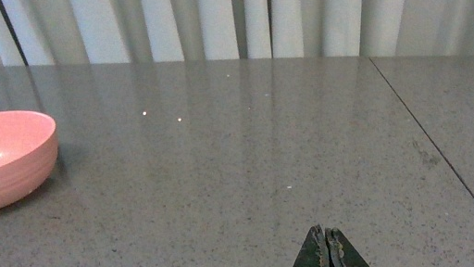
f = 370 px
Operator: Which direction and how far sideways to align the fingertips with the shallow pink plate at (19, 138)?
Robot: Left: 28.2 centimeters
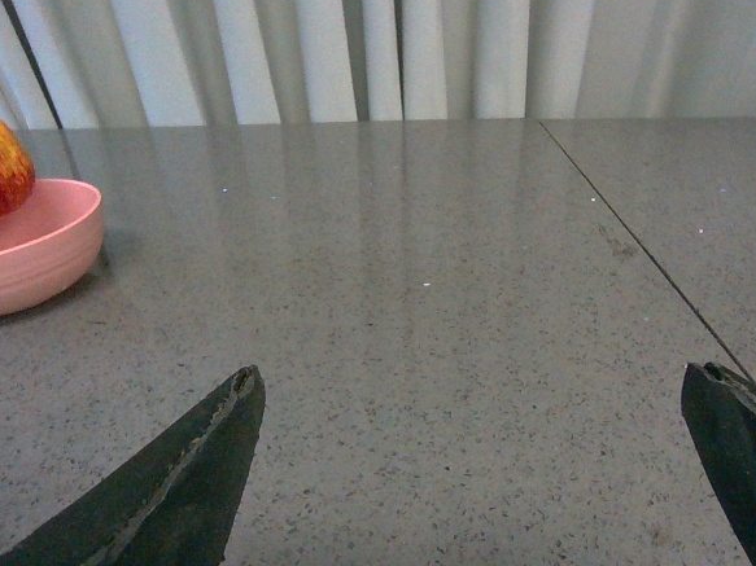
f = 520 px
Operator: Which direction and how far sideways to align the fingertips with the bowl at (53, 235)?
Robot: Left: 22.0 centimeters
